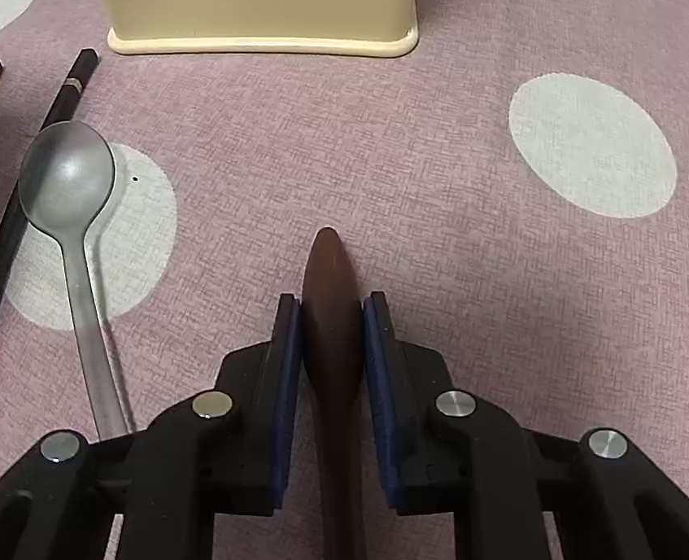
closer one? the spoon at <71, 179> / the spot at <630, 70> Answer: spoon at <71, 179>
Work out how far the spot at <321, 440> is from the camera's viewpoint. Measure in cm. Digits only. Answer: 11.4
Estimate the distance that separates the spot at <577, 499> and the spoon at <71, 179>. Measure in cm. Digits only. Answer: 15.5
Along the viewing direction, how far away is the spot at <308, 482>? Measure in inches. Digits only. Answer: 4.5
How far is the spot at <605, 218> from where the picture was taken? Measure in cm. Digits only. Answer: 14.8
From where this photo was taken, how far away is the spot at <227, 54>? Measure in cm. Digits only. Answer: 17.8
